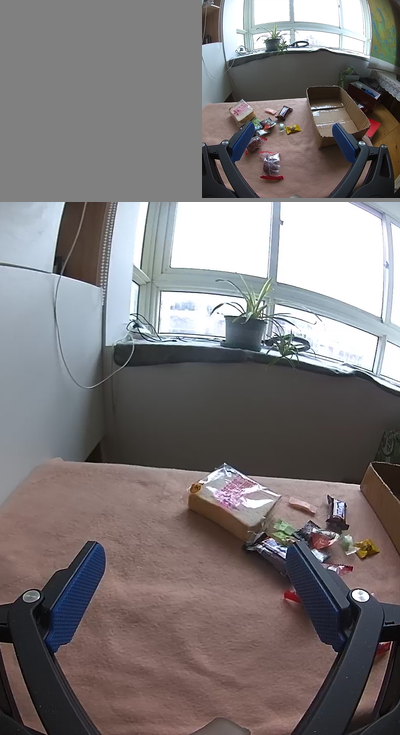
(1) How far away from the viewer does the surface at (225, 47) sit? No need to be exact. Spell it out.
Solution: fifty-six centimetres
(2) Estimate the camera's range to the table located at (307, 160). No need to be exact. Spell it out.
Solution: twenty-one centimetres
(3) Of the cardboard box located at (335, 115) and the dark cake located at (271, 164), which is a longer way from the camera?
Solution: the cardboard box
